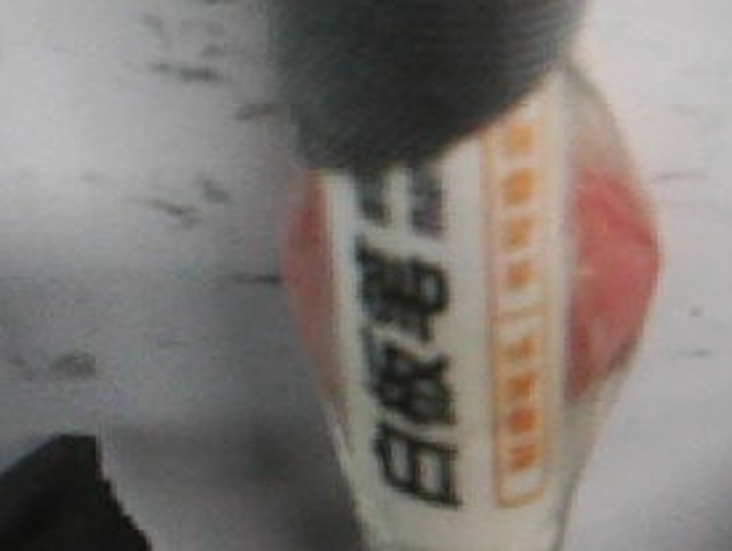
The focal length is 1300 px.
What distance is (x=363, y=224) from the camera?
0.083m

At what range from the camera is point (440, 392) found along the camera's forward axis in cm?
8.8

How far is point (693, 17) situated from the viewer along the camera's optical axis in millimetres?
99

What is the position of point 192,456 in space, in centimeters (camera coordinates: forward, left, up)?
(12.9, 1.6, -1.7)

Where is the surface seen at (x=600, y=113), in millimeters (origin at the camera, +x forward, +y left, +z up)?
(94, -17, 12)

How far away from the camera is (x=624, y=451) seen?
0.410 feet

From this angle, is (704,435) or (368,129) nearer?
(368,129)

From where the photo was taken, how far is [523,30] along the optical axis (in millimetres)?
77

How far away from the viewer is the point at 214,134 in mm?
108

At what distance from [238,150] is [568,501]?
0.128 ft

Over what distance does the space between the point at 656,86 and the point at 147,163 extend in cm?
4.2

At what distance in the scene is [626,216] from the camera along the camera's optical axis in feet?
0.310

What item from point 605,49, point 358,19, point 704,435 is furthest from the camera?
point 704,435

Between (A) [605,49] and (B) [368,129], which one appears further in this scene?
(A) [605,49]

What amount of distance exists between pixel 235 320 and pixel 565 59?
48 millimetres

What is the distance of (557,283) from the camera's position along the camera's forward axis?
0.087 meters

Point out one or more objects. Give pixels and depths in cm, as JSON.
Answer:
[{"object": "marker", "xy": [461, 429], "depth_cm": 8.9}]

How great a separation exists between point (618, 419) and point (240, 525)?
4.0 centimetres
